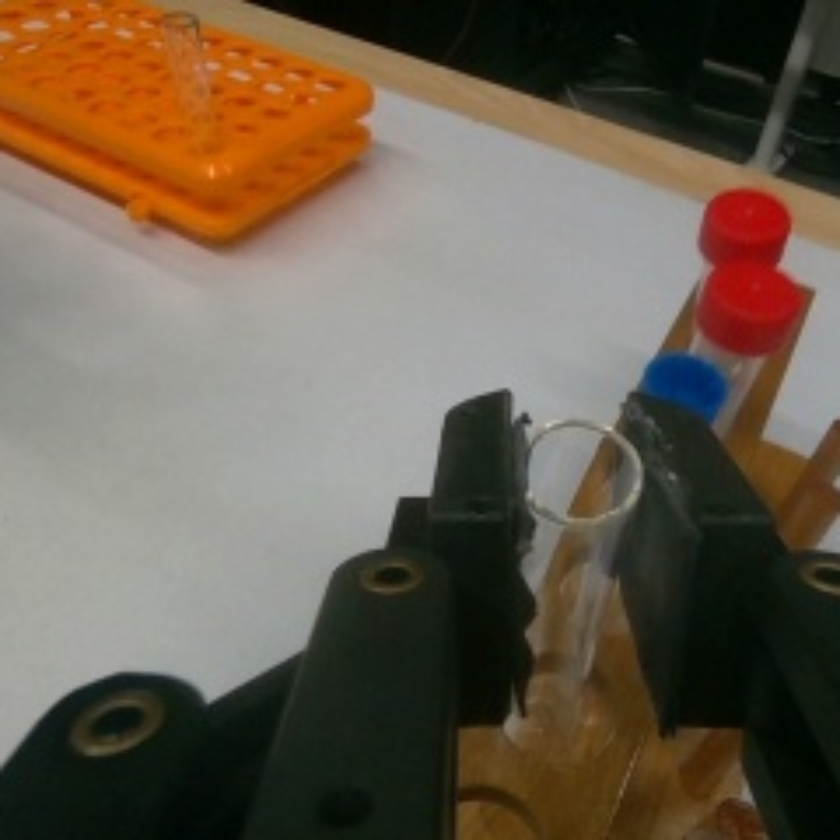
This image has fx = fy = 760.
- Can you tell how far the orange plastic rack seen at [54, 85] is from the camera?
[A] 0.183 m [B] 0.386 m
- [B] 0.386 m
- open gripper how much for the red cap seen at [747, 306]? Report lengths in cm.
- 2.0 cm
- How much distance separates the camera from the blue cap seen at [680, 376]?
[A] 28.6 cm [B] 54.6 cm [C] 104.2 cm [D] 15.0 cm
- [D] 15.0 cm
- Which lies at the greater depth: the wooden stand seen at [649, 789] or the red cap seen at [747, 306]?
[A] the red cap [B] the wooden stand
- [B] the wooden stand
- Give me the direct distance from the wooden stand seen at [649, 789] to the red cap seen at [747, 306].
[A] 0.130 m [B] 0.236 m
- [A] 0.130 m
